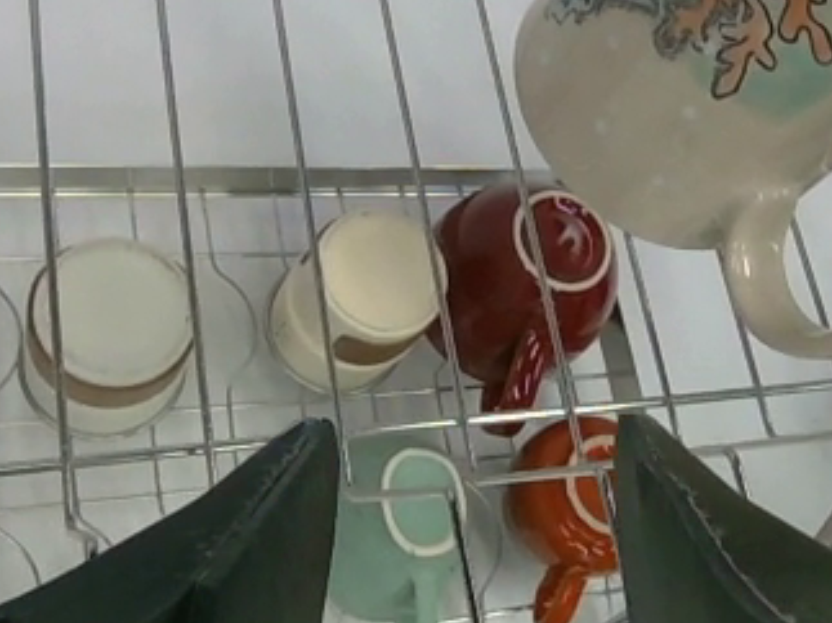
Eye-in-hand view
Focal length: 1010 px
Query: To line the mint green ceramic mug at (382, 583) up vertically with the orange cup at (560, 516) in the picture, must the mint green ceramic mug slide to the right?
Result: Yes
Query: From the camera's viewpoint, would 'go left of the orange cup at (560, 516)' be a good hint for finding the mint green ceramic mug?
Result: Yes
Query: If y grows downward from the top of the photo, does the orange cup at (560, 516) have a bigger y than the red cup at (495, 292)?
Result: Yes
